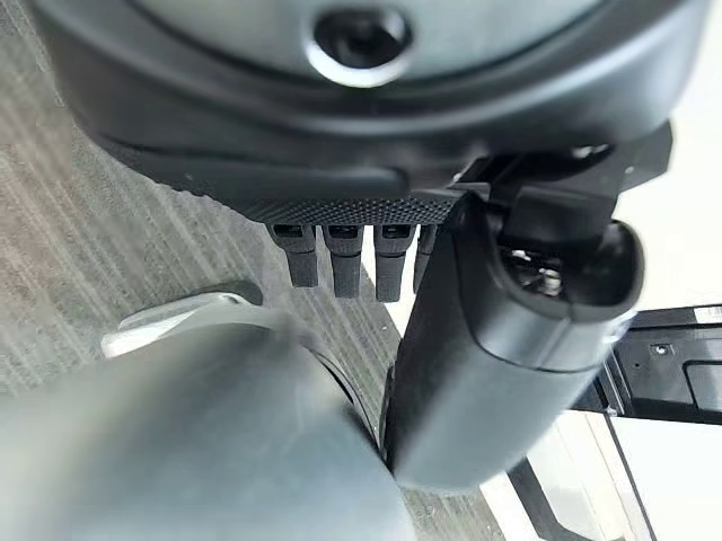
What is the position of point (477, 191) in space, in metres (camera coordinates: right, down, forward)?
(0.019, -0.017, 0.064)

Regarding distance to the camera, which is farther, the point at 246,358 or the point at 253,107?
the point at 246,358

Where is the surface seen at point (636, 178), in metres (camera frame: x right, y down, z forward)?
(0.047, -0.019, 0.062)

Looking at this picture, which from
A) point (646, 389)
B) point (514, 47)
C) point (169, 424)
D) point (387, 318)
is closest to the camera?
point (514, 47)

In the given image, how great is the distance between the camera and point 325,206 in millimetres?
88

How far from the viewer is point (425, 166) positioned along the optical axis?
0.057 m

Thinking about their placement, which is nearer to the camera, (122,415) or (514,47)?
(514,47)

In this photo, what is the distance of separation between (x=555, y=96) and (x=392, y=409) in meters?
0.068

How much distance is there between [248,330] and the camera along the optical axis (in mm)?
96

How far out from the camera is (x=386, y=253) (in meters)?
0.154

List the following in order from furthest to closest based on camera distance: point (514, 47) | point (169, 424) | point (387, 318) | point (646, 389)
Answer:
point (387, 318) > point (646, 389) > point (169, 424) > point (514, 47)

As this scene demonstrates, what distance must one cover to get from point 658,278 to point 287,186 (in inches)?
15.88

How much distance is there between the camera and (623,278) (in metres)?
0.053

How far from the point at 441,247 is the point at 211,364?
58mm

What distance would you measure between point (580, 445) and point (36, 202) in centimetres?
83.6

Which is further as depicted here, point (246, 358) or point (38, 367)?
point (38, 367)

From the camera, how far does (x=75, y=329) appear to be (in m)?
0.473

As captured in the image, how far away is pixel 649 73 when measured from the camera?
0.146 feet

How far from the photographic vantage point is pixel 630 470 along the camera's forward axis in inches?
18.57

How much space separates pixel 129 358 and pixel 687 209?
402mm

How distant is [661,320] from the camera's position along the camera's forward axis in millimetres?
346

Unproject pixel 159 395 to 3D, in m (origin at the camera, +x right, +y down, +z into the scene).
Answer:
(-0.044, 0.023, 0.070)

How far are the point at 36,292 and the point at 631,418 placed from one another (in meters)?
0.805
